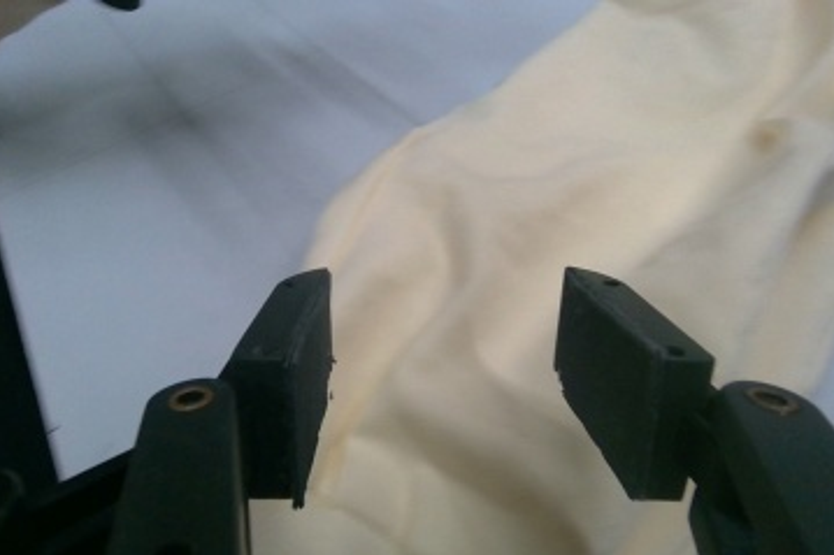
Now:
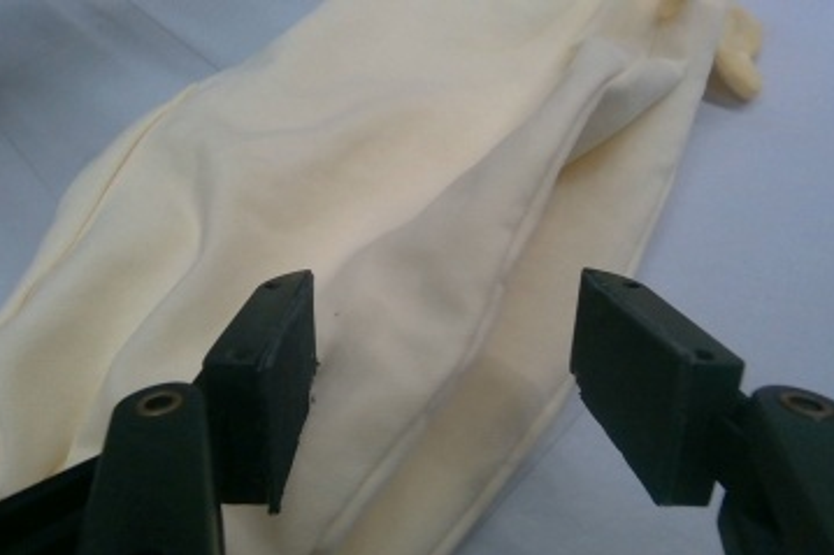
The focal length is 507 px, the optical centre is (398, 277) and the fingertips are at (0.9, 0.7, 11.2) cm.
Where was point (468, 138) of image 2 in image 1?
[665, 198]
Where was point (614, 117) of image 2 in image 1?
[827, 192]
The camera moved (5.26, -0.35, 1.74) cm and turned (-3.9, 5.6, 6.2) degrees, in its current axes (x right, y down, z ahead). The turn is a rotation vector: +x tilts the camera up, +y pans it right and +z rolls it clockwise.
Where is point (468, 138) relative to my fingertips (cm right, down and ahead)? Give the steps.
Same point in image 1: (665, 198)
Lens distortion: small
With the camera's turn undone = (665, 198) rotated by (3.9, -5.6, -6.2) degrees = (597, 141)
Disparity in x = 597 - 468 = 129 px
Pixels from centre = 597 - 398 = 199 px
Depth = (focal length × move right - pixels from centre × move ahead) / disparity = (507 × 5.26 - 199 × 1.74) / 129 = (2666.82 - 346.26) / 129 = 2320.56 / 129 = 18.0 cm
Right of the camera = (x - centre x) × depth / focal length = (468 - 398) × 18.0 / 507 = 2.5 cm
Down from the camera = (y - centre y) × depth / focal length = (138 - 277) × 18.0 / 507 = -4.9 cm
Offset = (right, down, depth) - fingertips = (2.5, -4.9, 18.0) - (0.9, 0.7, 11.2) = (1.6, -5.6, 6.8) cm
Is that point where the fingertips would close? no
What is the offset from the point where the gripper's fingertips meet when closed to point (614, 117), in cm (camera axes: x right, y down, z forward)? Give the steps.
Same point in image 1: (827, 192)
Lens distortion: small
With the camera's turn undone = (827, 192) rotated by (3.9, -5.6, -6.2) degrees = (742, 123)
Disparity in x = 742 - 614 = 128 px
Pixels from centre = 742 - 398 = 344 px
Depth = (focal length × move right - pixels from centre × move ahead) / disparity = (507 × 5.26 - 344 × 1.74) / 128 = (2666.82 - 598.56) / 128 = 2068.26 / 128 = 16.2 cm
Right of the camera = (x - centre x) × depth / focal length = (614 - 398) × 16.2 / 507 = 6.9 cm
Down from the camera = (y - centre y) × depth / focal length = (117 - 277) × 16.2 / 507 = -5.1 cm
Offset = (right, down, depth) - fingertips = (6.9, -5.1, 16.2) - (0.9, 0.7, 11.2) = (6.0, -5.8, 5.0) cm
Is that point where the fingertips would close? no
